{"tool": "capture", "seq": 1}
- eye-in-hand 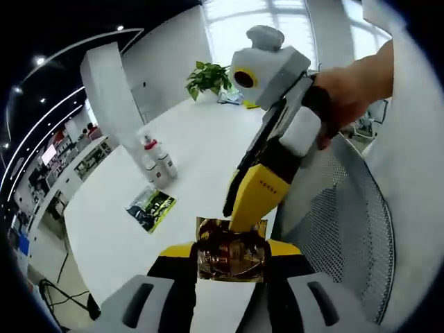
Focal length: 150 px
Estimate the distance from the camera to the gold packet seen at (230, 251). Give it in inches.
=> Approx. 3.9 inches.
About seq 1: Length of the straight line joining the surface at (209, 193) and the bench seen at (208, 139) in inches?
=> Approx. 11.8 inches.
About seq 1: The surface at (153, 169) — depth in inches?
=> Approx. 14.5 inches.
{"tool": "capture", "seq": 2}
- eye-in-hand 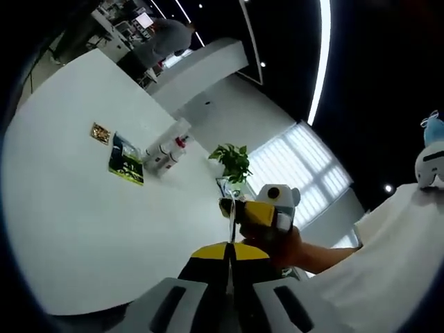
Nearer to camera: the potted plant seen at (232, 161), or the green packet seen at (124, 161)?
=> The green packet.
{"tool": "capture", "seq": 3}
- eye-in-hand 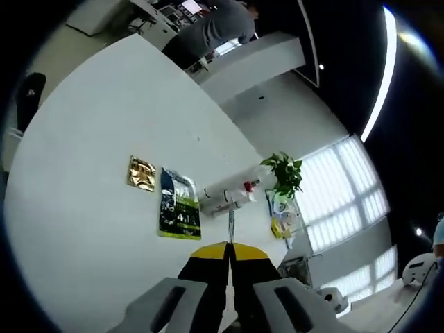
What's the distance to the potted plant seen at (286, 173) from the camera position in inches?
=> Approx. 41.6 inches.
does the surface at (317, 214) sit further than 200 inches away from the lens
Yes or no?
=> No.
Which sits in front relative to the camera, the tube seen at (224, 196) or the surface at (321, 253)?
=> The tube seen at (224, 196).
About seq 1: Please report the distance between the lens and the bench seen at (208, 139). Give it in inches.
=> Approx. 23.2 inches.
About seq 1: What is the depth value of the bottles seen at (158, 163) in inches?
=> Approx. 14.9 inches.
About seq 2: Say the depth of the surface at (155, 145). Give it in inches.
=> Approx. 15.3 inches.
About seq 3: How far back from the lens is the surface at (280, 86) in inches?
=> Approx. 114.3 inches.
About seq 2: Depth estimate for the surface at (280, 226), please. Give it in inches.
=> Approx. 7.2 inches.
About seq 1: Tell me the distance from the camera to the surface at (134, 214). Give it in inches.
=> Approx. 14.0 inches.
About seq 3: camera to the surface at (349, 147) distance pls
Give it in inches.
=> Approx. 81.8 inches.
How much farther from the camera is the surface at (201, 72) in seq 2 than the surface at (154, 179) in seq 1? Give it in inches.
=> 75.4 inches.
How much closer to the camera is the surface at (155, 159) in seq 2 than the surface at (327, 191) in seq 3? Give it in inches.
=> 69.5 inches.
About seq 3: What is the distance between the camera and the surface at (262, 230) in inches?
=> Approx. 28.2 inches.
